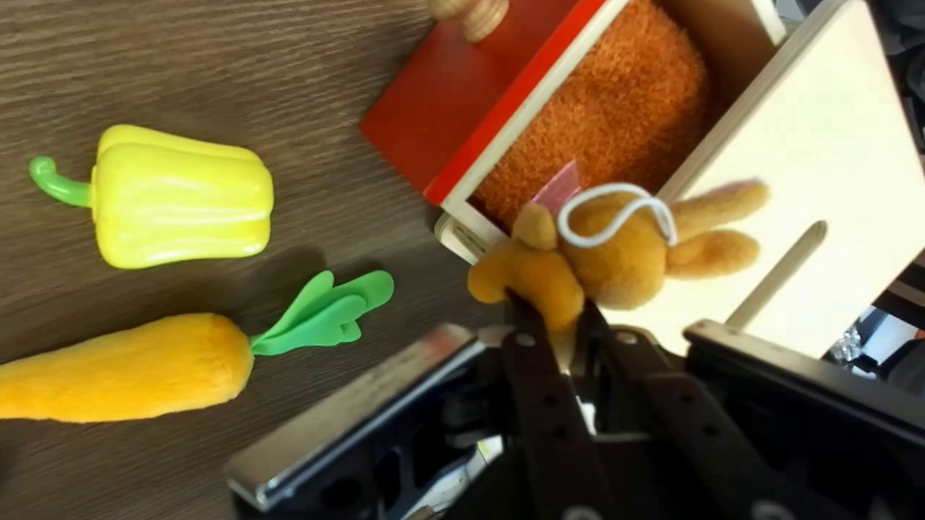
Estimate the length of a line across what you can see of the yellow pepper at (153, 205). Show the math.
Physical span ≈ 4.8 cm
Opposite edges: (145, 128), (160, 263)
Span in pixels = √((160 − 145)² + (263 − 128)²) = 136 px
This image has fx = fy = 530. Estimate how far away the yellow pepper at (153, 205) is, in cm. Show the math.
Depth = focal length × physical span / span in pixels = 530 × 4.8 / 136 = 18.7 cm
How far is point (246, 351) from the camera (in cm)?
23.4
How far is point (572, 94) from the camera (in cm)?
19.3
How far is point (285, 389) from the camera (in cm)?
28.8
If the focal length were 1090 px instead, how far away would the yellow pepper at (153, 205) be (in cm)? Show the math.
Depth = focal length × physical span / span in pixels = 1090 × 4.8 / 136 = 38.5 cm
